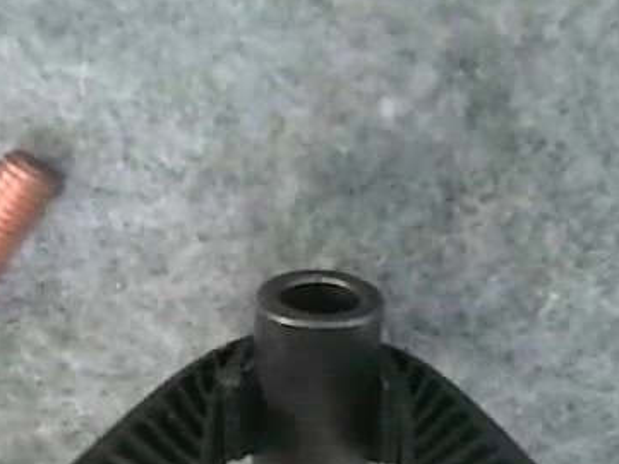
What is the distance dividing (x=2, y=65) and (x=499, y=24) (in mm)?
77

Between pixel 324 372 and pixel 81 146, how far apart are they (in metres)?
0.054

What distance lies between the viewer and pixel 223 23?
0.121m

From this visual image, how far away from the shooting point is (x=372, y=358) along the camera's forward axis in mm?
110

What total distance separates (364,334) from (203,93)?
0.046m

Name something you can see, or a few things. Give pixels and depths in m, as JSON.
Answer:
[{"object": "smooth black tube-shaped sleeve", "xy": [316, 420], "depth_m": 0.109}]

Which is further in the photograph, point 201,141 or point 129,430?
point 201,141

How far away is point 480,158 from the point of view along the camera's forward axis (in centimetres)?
12.2

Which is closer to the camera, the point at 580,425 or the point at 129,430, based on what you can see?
the point at 129,430

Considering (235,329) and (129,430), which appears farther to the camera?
(235,329)

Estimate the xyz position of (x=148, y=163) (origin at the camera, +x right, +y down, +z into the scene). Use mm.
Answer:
(-26, -11, 126)

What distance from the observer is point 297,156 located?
12.4 cm

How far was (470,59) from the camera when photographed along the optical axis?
0.119 metres

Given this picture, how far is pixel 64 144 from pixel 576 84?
82 millimetres

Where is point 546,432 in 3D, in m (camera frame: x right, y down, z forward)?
(0.041, 0.035, 0.131)

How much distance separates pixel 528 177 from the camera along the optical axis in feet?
0.402

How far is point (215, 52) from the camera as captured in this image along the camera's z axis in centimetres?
12.2

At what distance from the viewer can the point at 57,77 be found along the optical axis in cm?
12.4
